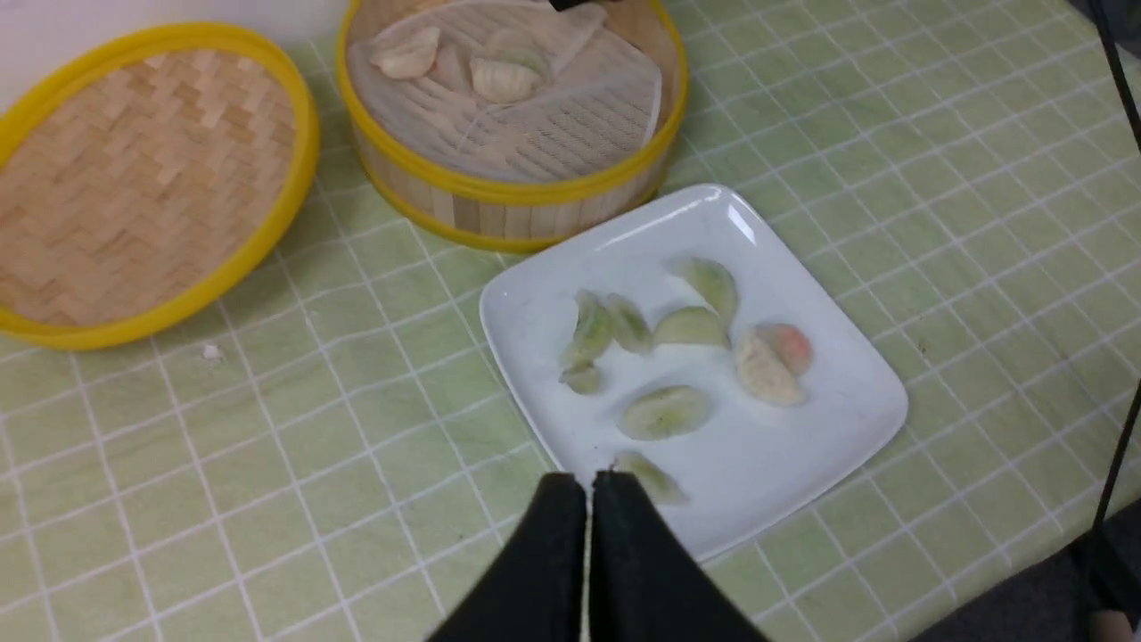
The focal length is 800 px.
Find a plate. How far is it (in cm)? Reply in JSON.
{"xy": [762, 460], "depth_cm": 52.8}
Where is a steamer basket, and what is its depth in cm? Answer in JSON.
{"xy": [504, 217], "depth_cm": 55.9}
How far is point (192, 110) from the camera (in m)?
0.58
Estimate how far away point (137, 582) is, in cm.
46.3
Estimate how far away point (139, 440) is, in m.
0.50
